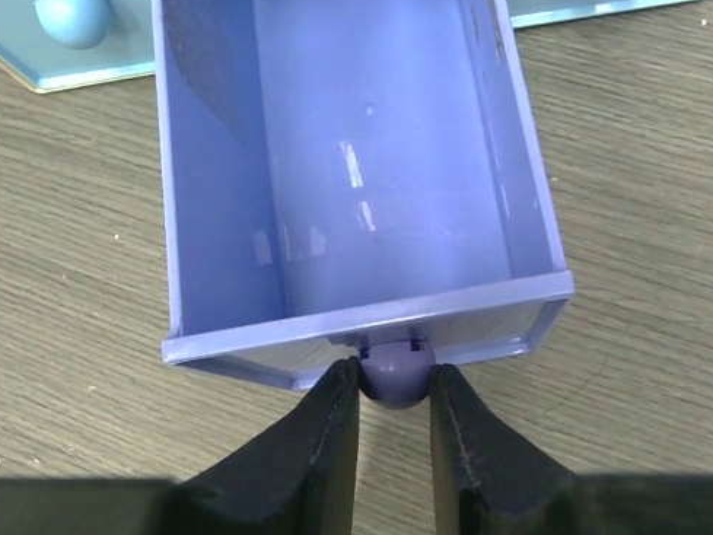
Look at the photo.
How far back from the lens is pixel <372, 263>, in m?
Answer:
0.189 m
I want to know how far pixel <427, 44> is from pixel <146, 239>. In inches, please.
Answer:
4.3 in
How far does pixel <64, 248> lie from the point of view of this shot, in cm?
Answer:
21.5 cm
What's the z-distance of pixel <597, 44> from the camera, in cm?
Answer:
19.7 cm
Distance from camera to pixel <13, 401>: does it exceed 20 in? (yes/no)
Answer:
no
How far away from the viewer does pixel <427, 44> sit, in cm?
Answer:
20.4 cm
